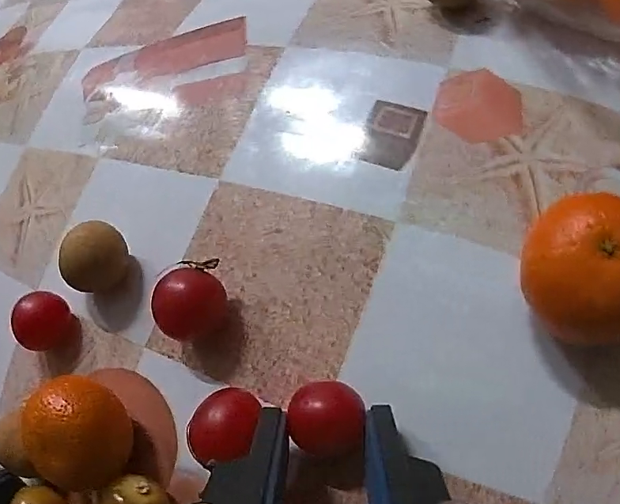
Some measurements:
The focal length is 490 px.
| 3D distance between pixel x=559, y=157 and pixel x=156, y=168 | 14.5 cm. |
| pixel x=156, y=168 camera distance | 18.3 cm. |
| nearer to lens (pixel x=560, y=433 / pixel x=141, y=145) | Pixel x=560, y=433. |
| pixel x=527, y=223–pixel x=124, y=356 distance | 13.7 cm. |
